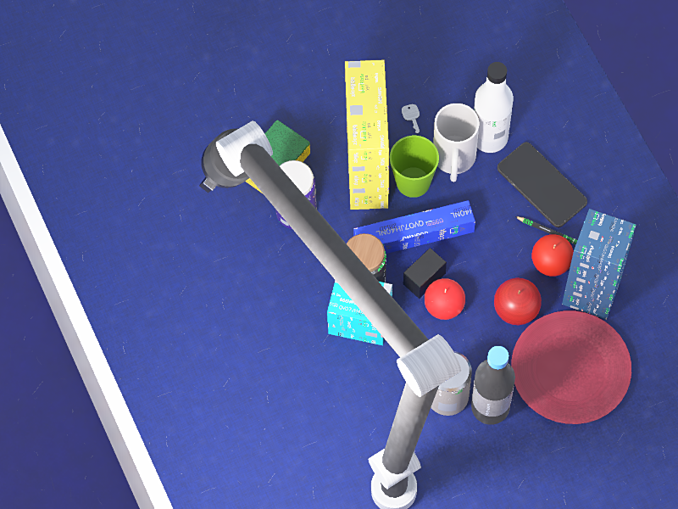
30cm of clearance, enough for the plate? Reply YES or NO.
YES.

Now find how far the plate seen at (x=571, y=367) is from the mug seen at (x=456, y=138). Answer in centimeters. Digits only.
44

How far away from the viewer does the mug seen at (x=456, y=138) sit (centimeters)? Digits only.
342

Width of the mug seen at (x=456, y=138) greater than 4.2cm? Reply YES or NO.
YES.

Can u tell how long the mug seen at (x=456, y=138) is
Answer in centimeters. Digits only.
12

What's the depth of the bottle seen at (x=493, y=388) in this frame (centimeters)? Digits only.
309

